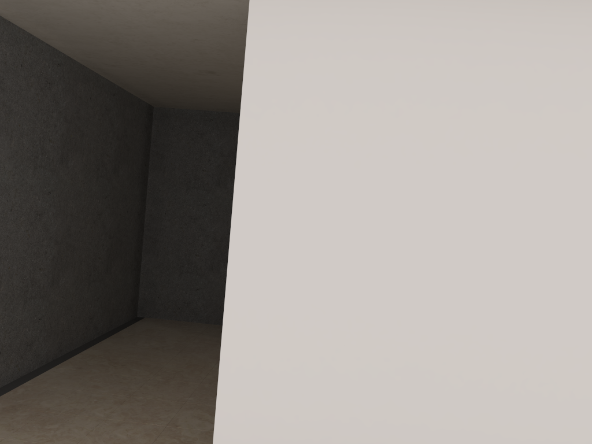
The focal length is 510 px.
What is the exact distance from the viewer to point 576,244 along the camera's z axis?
207 centimetres

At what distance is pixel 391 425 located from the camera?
213cm

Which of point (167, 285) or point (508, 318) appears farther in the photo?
point (167, 285)

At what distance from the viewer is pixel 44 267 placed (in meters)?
4.03

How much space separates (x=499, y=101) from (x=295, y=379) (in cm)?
142

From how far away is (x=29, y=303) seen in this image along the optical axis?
3870mm

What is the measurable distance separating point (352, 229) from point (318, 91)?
0.59 metres

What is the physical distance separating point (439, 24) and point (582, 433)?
1.76 metres

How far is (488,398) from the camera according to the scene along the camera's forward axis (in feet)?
6.90

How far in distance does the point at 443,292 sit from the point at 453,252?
17 cm

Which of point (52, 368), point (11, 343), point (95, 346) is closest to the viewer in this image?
point (11, 343)

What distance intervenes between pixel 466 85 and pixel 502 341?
41.6 inches

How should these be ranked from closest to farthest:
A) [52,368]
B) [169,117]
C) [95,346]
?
[52,368]
[95,346]
[169,117]

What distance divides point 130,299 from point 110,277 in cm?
68

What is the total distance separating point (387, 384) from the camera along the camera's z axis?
2134mm

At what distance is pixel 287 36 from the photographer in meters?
2.14

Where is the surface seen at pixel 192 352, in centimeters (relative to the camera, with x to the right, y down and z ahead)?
(-98, 123, 485)

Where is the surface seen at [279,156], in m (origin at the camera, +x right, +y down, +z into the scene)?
(-0.07, -0.28, 2.15)

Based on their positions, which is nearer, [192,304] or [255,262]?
[255,262]

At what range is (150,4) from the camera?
9.45 ft

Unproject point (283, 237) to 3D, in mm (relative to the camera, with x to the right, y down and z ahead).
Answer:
(-52, 67, 2158)

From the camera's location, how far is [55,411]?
3288 mm

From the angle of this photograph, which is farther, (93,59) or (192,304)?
(192,304)
